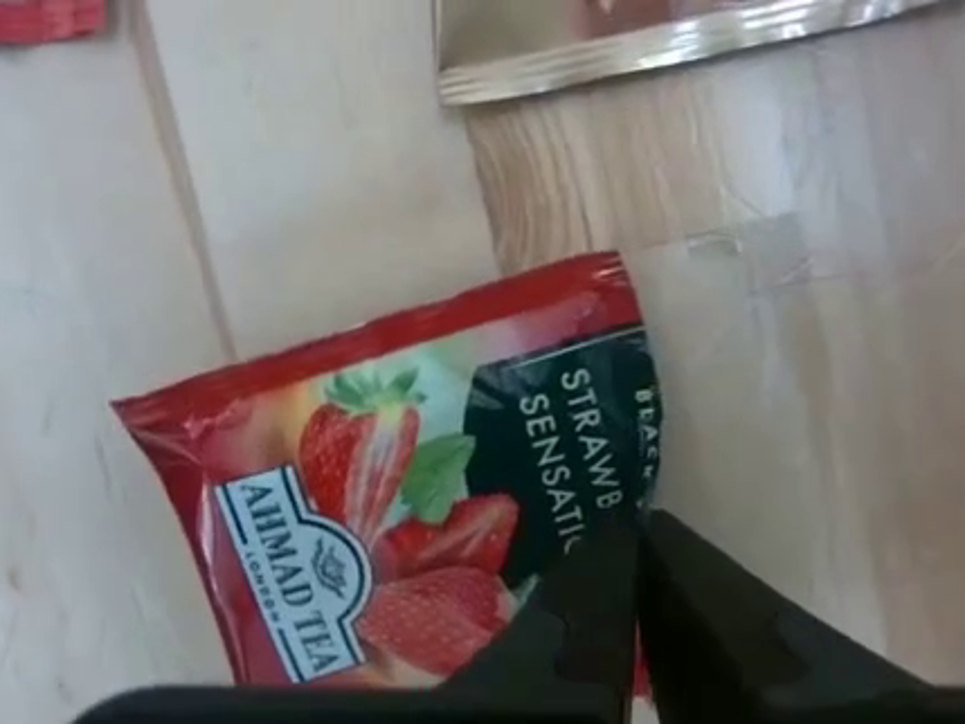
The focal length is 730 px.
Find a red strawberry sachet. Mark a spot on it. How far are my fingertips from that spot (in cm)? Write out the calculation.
Where the fingertips would meet: at (636, 535), depth ~ 10.9 cm
Red strawberry sachet: at (394, 462), depth ~ 10.3 cm
Forward = object depth - fingertip depth = 10.3 - 10.9 = -0.6 cm
Right of the fingertips ~ -3.5 cm
Down from the fingertips ~ -1.1 cm
Distance = sqrt(forward**2 + right**2 + down**2) = sqrt((-0.6)**2 + (-3.5)**2 + (-1.1)**2) = 3.7 cm
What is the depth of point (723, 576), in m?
0.08
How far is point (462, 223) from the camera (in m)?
0.11
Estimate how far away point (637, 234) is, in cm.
10.3
